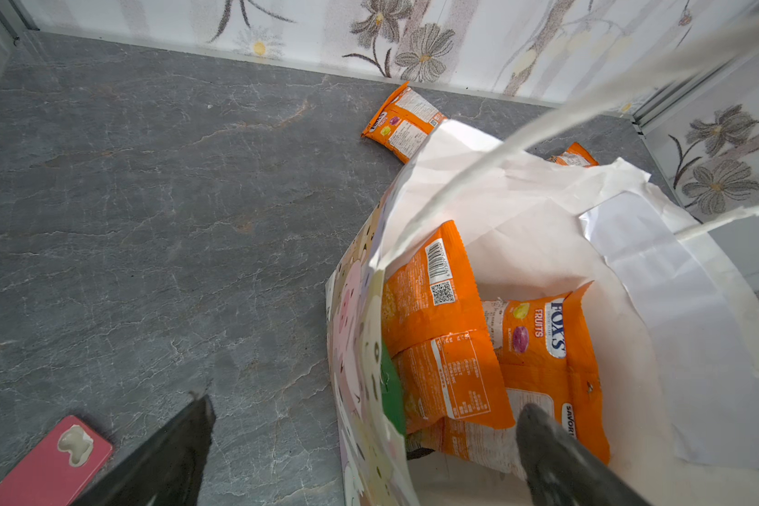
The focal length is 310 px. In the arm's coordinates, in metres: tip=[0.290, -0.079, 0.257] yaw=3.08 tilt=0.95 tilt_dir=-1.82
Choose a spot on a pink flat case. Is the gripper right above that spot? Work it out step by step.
Pink flat case: at (53, 469)
Going straight down, the gripper lands at: (297, 409)
Gap right in the image ≈ -0.188 m
Gap up in the image ≈ -0.037 m
Image right, in the arm's axes = (cos(yaw), sin(yaw)) = (cos(3.08), sin(3.08)) = (-0.998, 0.062)
Image up, in the arm's axes = (-sin(yaw), cos(yaw)) = (-0.062, -0.998)
Move = gap right × image right + gap up × image up = -0.188 × (-0.998, 0.062) + (-0.037) × (-0.062, -0.998) = (0.190, 0.025) m
Target = tip + move = (0.290, -0.079) + (0.190, 0.025) = (0.480, -0.054) m
Length of the move = √(0.190² + 0.025²) = 0.192 m
Lined up (within 0.02 m)? 0.192 ≥ 0.02, so no
